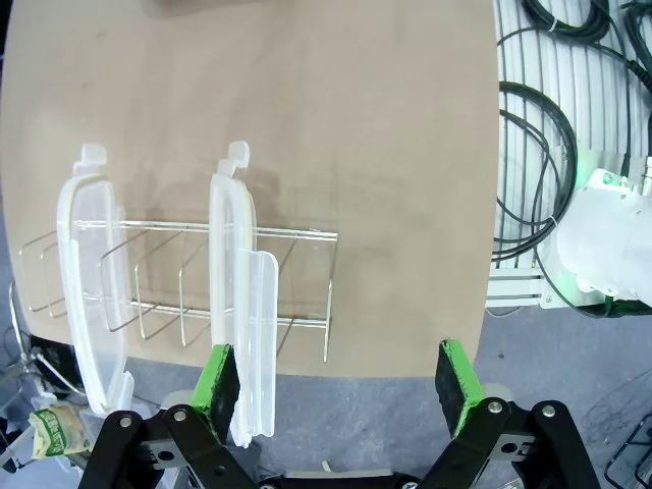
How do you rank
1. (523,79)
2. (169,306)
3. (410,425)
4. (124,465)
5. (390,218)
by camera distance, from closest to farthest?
1. (124,465)
2. (390,218)
3. (169,306)
4. (523,79)
5. (410,425)

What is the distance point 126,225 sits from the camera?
1.147ft

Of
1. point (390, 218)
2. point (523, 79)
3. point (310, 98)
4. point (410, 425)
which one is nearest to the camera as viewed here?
point (310, 98)

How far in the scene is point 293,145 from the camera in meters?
0.32

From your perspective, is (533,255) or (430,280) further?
(533,255)

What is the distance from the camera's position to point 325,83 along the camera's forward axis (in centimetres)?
30.6

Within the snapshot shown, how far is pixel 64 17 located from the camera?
0.955ft

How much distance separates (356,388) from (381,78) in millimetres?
1322

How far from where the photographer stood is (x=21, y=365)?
1.26 m

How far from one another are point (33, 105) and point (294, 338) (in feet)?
1.38

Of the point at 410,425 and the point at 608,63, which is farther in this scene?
the point at 410,425

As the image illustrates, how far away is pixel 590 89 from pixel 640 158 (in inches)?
5.39

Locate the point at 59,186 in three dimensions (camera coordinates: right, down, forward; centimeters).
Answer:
(-30.8, -6.9, 34.4)

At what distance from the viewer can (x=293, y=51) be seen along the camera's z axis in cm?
30.0

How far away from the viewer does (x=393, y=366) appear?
37.6cm

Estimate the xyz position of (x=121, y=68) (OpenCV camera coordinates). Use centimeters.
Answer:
(-21.1, -18.3, 30.8)

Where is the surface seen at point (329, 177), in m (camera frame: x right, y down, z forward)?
(0.003, -0.062, 0.328)

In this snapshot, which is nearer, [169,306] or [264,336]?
[264,336]

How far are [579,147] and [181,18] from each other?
1.723 feet

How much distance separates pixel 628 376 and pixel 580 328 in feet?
1.76

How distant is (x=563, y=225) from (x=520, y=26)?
0.928 ft

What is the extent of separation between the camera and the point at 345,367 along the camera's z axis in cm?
37.8

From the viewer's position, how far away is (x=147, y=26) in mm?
296
